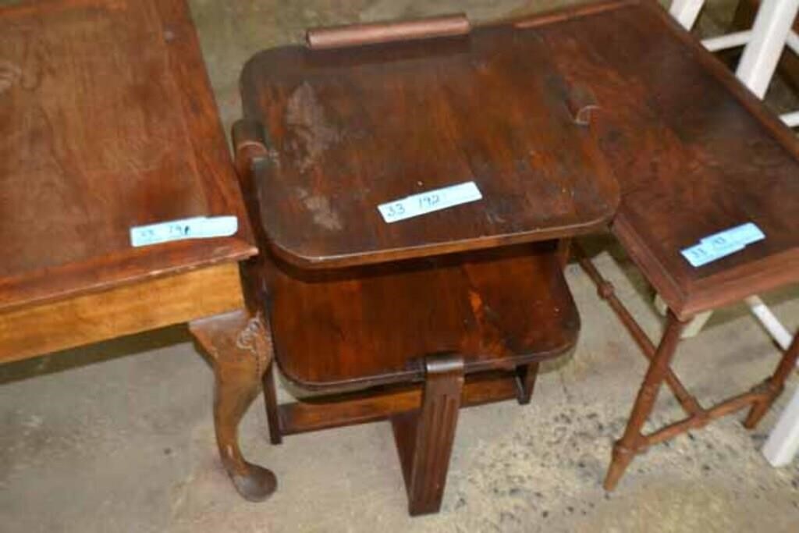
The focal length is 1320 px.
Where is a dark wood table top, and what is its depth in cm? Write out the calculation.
Pixel: (420, 146)
Opposite edges: (269, 146), (598, 153)
Apparent size = sqrt((598 - 269)^2 + (153 - 146)^2) = 329 px
Actual size: about 41.0 cm
Distance = focal length * actual size / apparent size = 1320 * 41.0 / 329 = 164.5 cm
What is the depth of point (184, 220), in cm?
152.7
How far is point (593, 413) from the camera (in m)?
2.102
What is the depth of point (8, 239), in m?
1.508
